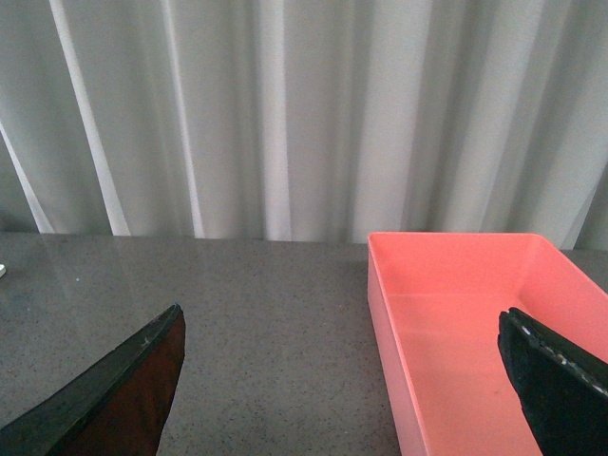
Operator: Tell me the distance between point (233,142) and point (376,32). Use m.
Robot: As the crow flies, point (233,142) to point (376,32) is 0.278 m.
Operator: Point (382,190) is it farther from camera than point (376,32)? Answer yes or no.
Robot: Yes
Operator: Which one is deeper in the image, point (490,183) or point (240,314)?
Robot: Of point (240,314) and point (490,183), the one farther from the camera is point (490,183).
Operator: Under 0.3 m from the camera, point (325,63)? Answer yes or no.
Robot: No
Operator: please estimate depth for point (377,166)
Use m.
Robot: The distance between the lens and point (377,166) is 0.628 m.
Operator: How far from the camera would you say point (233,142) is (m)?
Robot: From where the picture was taken, point (233,142) is about 0.636 m away.
